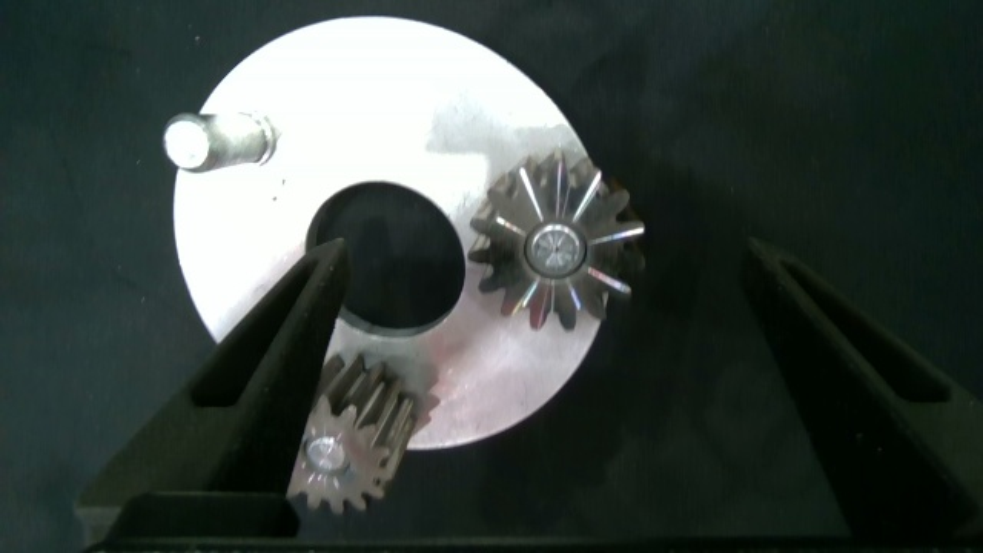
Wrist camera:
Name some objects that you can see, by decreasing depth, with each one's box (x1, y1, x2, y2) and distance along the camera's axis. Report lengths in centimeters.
- metal gear: [287, 355, 416, 515]; 14.4 cm
- silver metal disc: [174, 18, 599, 449]; 13.7 cm
- metal gear: [468, 151, 644, 330]; 11.3 cm

